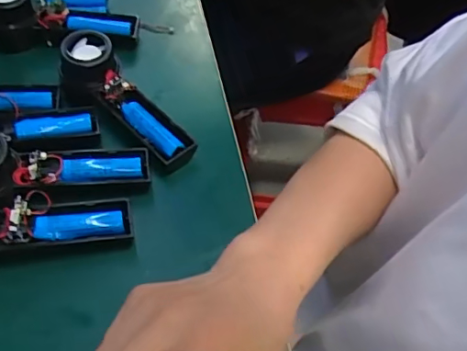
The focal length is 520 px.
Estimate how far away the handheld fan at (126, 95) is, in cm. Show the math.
Edge pixels: (65, 37), (175, 170)
Actual size ≈ 15.5 cm
Size in pixels = √((175 − 65)² + (170 − 37)²) = 173 px
Distance = focal length × actual size ÷ size in pixels = 520 × 15.5 ÷ 173 = 46.6 cm
